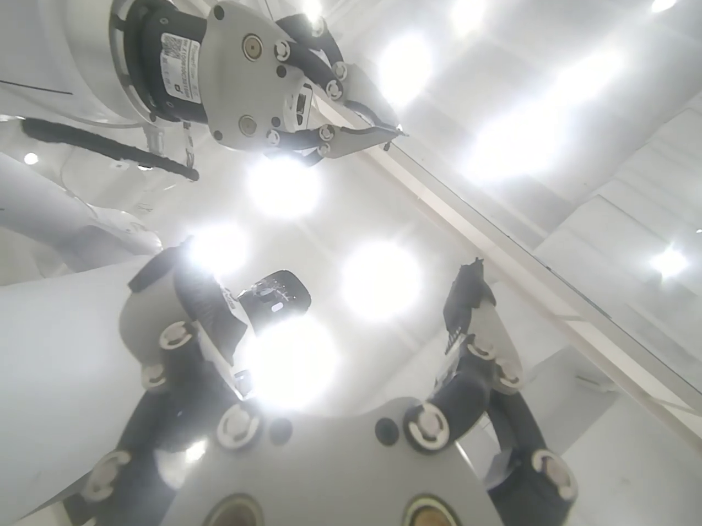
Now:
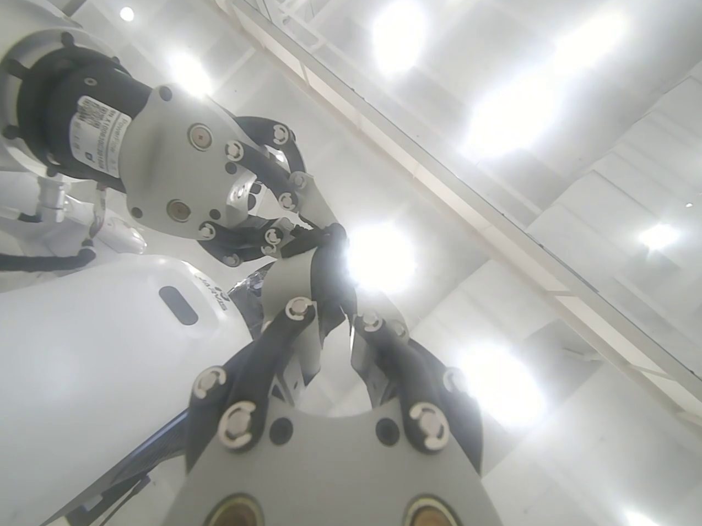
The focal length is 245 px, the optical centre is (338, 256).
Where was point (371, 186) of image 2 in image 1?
[377, 206]
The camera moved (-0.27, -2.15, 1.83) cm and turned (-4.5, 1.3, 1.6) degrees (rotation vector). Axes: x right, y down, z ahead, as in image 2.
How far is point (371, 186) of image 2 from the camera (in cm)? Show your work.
Match in image 1: (377, 206)
Lens distortion: small
Without the rotation = (377, 206) rotated by (4.5, -1.3, -1.6) degrees = (370, 185)
Disparity in x = 370 - 371 = -1 px, too small to triangulate
Depth by eye ≈ 351.8 cm
